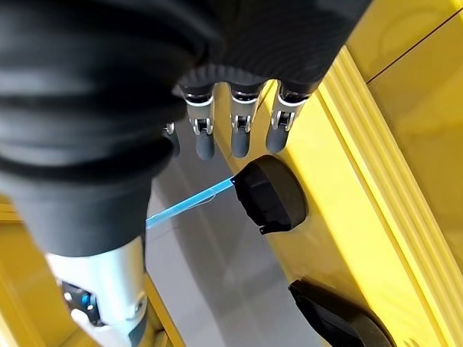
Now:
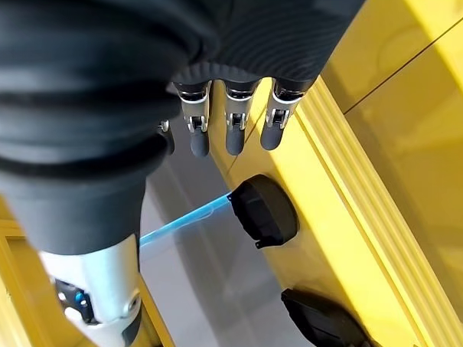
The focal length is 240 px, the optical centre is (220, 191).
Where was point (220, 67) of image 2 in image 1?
on the gripper
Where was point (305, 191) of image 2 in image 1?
[318, 173]
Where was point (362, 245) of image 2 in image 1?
[382, 232]
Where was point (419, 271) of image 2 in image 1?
[444, 261]
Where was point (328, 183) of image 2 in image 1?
[347, 164]
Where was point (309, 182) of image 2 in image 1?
[324, 164]
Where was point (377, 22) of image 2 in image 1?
out of view
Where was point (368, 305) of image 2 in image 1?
[382, 295]
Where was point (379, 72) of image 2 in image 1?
[398, 44]
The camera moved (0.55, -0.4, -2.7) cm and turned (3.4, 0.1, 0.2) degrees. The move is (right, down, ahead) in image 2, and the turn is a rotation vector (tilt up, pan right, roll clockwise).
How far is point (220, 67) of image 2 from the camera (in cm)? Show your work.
In image 1: it moves with the camera, so can't triangulate
Estimated depth ≈ 7.9 cm
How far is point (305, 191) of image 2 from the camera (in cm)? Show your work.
In image 1: (318, 173)
Lens distortion: small
With the camera's turn undone = (318, 173) rotated by (-3.4, -0.1, -0.2) degrees = (317, 187)
Shift in x = 317 - 305 = 12 px
Pixels from centre = 317 - 220 = 97 px
Depth = (focal length · move right - pixels from centre · move ahead) / shift = (240 · 0.55 - 97 · (-2.7)) / 12 = (132 - (-261.9)) / 12 = 393.9 / 12 = 32.8 cm
